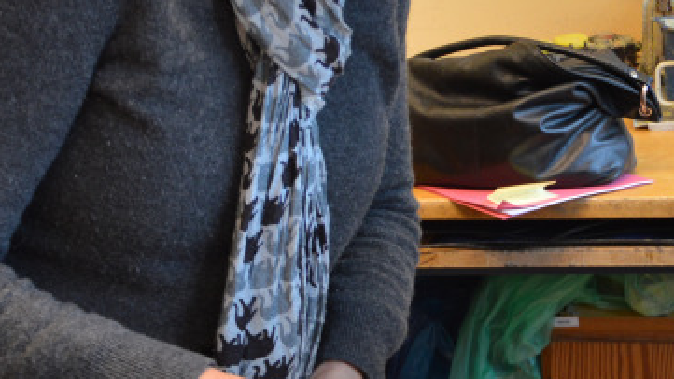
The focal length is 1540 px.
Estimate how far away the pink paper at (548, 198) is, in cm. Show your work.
Edge pixels: (417, 191), (647, 178)
Physical span ≈ 34.3 cm
Span in the image = √((647 − 417)² + (191 − 178)²) = 230 px
Depth = focal length × physical span / span in the image = 1540 × 34.3 / 230 = 229.7 cm
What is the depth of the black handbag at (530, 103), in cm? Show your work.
Edge pixels: (408, 113), (655, 108)
Physical span ≈ 38.1 cm
Span in the image = √((655 − 408)² + (113 − 108)²) = 247 px
Depth = focal length × physical span / span in the image = 1540 × 38.1 / 247 = 237.5 cm
